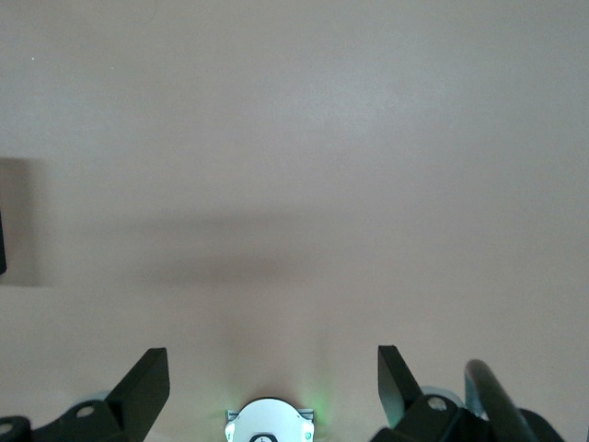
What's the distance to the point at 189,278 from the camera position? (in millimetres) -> 707 millimeters
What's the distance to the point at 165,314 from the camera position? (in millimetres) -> 725 millimeters
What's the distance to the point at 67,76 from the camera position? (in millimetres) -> 631 millimeters
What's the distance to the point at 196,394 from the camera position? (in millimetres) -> 763 millimeters
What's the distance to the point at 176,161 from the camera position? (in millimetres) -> 659 millimeters
